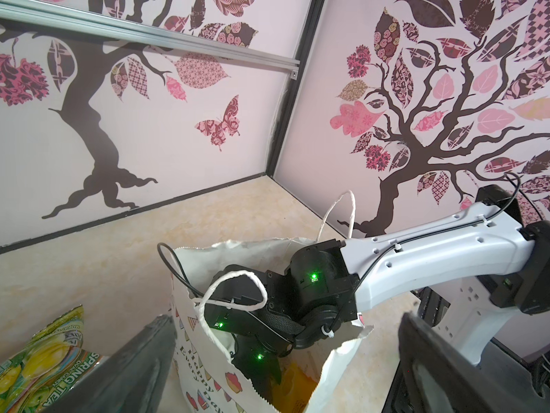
To put the green packet @ column 31, row 379 dead centre, is aiming the camera a bit more to the left the correct fix? Answer: yes
If the robot shifts sideways to the camera's right, does it go away from or toward the green packet @ column 31, row 379? Answer: away from
